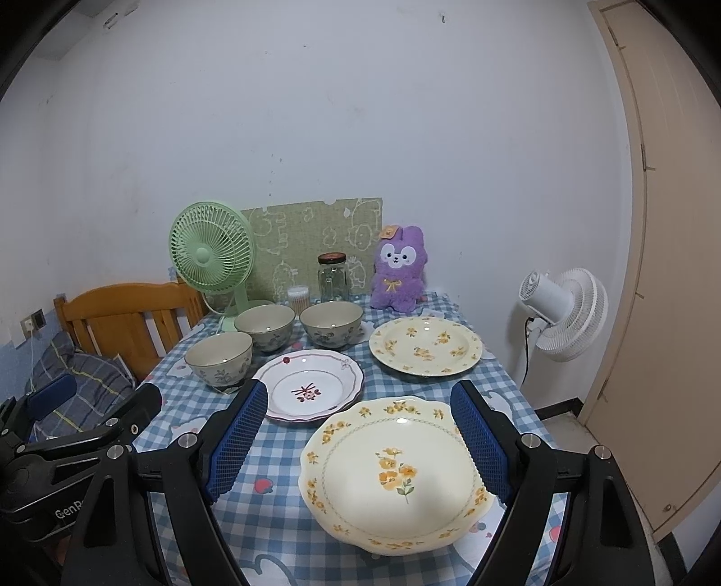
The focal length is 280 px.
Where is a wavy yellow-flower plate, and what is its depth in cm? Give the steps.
Pixel: (424, 346)
Edges: (370, 338), (481, 354)
Size in the image = sqrt((481 - 370)^2 + (354 - 338)^2) = 112 px
True size: about 20.2 cm
Distance from the camera = focal length * true size / size in the image = 280 * 20.2 / 112 = 50.5 cm
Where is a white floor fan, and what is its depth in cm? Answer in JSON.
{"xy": [569, 306], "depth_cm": 61.2}
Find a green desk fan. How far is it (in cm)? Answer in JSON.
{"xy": [211, 244], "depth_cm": 50.9}
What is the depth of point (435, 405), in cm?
33.6
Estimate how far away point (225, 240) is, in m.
0.510
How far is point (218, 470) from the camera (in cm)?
6.7
